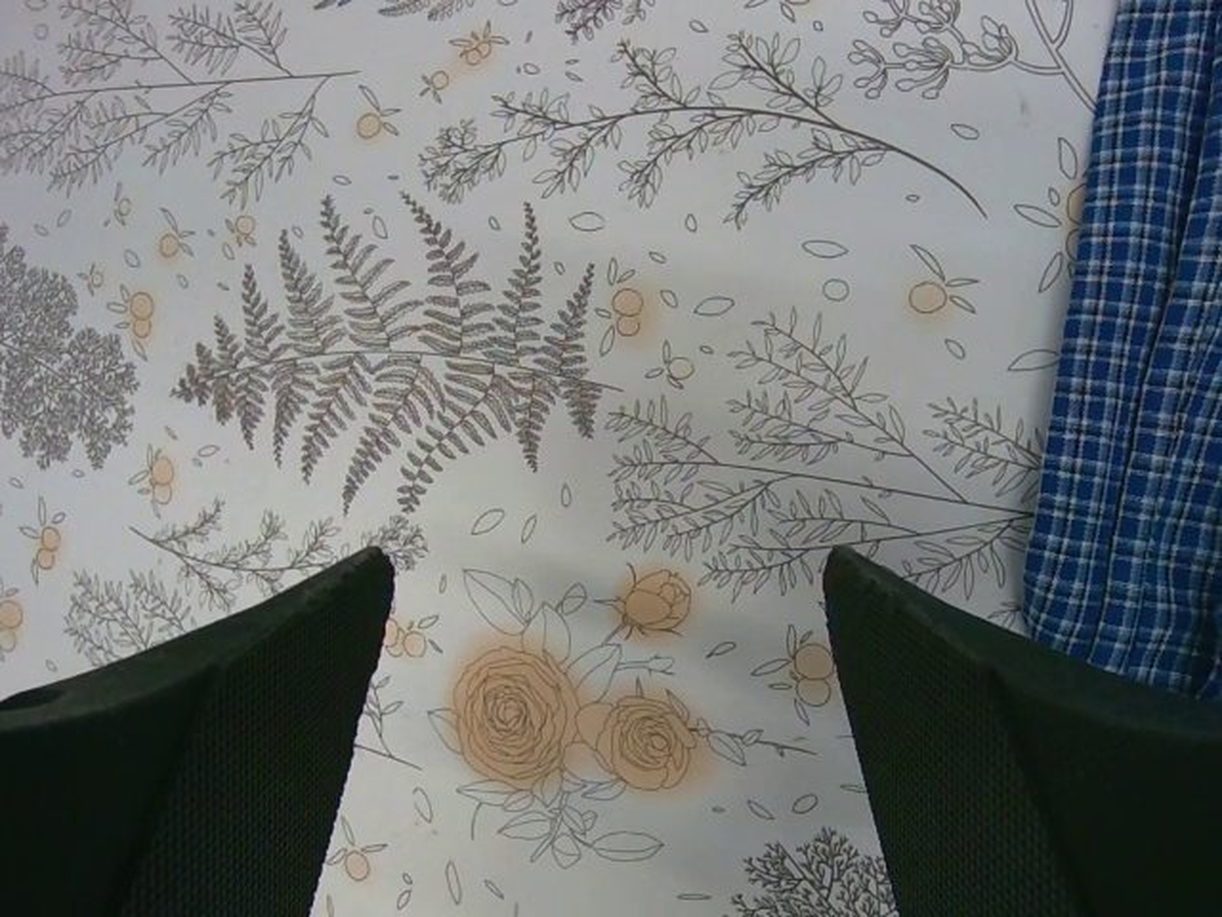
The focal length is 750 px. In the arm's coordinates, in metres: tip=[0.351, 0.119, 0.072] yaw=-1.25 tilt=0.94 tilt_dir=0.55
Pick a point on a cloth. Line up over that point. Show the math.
Cloth: pixel (1127, 539)
Spot straight below the gripper: (675, 544)
Error right in the image ≈ 0.105 m
Error up in the image ≈ 0.004 m
Image right, in the arm's axes = (cos(yaw), sin(yaw)) = (cos(-1.25), sin(-1.25)) = (0.315, -0.949)
Image up, in the arm's axes = (-sin(yaw), cos(yaw)) = (0.949, 0.315)
Move = error right × image right + error up × image up = 0.105 × (0.315, -0.949) + 0.004 × (0.949, 0.315) = (0.037, -0.098) m
Target = tip + move = (0.351, 0.119) + (0.037, -0.098) = (0.388, 0.021) m
Length of the move = √(0.037² + (-0.098)²) = 0.105 m
Lined up before moving (within 0.02 m)? 0.105 ≥ 0.02, so no
